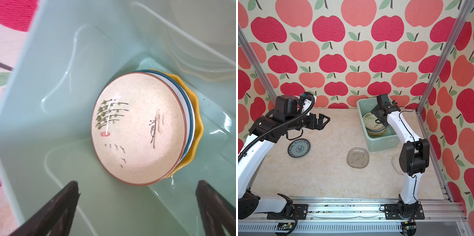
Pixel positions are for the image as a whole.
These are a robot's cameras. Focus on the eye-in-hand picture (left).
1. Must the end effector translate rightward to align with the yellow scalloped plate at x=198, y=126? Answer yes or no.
Yes.
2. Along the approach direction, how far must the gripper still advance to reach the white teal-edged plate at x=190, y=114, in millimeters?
120 millimeters.
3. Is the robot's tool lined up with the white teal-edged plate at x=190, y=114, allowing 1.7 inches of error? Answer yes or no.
No.
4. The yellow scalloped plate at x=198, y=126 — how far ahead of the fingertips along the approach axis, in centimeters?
12.3 centimeters.
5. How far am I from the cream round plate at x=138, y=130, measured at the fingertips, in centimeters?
15.0 centimeters.
